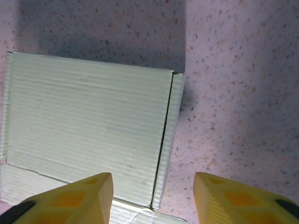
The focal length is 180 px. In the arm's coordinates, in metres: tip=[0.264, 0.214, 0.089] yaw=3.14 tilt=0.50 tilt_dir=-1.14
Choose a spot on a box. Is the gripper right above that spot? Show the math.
Box: pixel (88, 126)
Spot straight below the gripper: (164, 162)
Offset right in the picture ~ -0.059 m
Offset up in the picture ~ 0.025 m
Picture right, in the arm's axes = (cos(yaw), sin(yaw)) = (cos(3.14), sin(3.14)) = (-1.000, 0.002)
Picture up, in the arm's axes = (-sin(yaw), cos(yaw)) = (-0.002, -1.000)
Move = offset right * picture right + offset up * picture up = -0.059 * (-1.000, 0.002) + 0.025 * (-0.002, -1.000) = (0.059, -0.025) m
Goal = tip + move = (0.264, 0.214) + (0.059, -0.025) = (0.323, 0.189) m
Length of the move = sqrt(0.059**2 + (-0.025)**2) = 0.064 m
Lined up (within 0.02 m)? 0.064 >= 0.02, so no
